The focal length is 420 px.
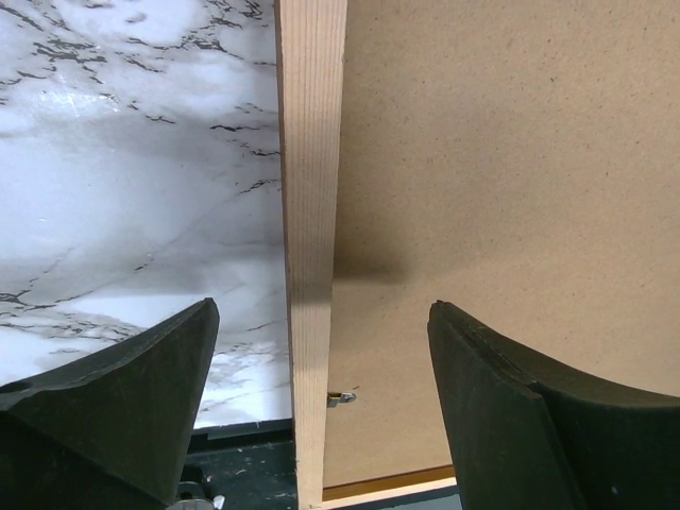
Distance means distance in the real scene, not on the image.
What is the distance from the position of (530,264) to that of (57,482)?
172 mm

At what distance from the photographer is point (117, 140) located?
118 mm

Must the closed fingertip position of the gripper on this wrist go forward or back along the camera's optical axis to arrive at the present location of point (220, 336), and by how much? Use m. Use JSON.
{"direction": "forward", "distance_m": 0.028}

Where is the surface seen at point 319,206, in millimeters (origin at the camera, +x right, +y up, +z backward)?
(-7, 16, -126)

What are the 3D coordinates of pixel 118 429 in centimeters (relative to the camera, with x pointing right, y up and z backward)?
(-4.4, -3.3, -8.1)

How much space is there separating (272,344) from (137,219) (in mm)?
81

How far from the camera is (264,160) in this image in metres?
0.131

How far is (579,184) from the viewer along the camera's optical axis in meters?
0.156

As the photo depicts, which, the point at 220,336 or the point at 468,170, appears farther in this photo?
the point at 220,336

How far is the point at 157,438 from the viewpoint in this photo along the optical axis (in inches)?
3.89

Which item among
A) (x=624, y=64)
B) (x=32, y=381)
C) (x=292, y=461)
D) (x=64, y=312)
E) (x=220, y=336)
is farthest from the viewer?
(x=292, y=461)

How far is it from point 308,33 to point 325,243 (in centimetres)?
6.1

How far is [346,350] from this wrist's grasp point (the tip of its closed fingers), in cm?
4.7

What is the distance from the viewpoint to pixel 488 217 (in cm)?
15.8

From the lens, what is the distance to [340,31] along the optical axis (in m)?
0.097

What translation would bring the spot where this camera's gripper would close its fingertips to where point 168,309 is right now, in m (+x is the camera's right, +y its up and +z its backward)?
(-0.062, -0.001, -0.013)

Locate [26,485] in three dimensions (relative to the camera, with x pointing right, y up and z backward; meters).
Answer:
(-0.046, -0.033, -0.060)

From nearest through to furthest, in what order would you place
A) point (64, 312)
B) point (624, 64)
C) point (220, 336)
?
point (624, 64) < point (64, 312) < point (220, 336)

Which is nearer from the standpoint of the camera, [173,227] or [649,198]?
[173,227]

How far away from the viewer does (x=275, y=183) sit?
0.136 meters

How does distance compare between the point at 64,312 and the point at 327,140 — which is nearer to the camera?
the point at 327,140

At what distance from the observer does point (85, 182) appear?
0.406ft

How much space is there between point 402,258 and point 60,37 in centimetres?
12.3

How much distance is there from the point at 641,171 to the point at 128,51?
17.9 cm

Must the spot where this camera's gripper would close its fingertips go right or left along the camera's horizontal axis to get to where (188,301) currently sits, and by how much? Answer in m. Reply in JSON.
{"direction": "left", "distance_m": 0.054}

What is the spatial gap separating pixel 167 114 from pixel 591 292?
0.642ft

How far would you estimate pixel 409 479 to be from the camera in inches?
11.22
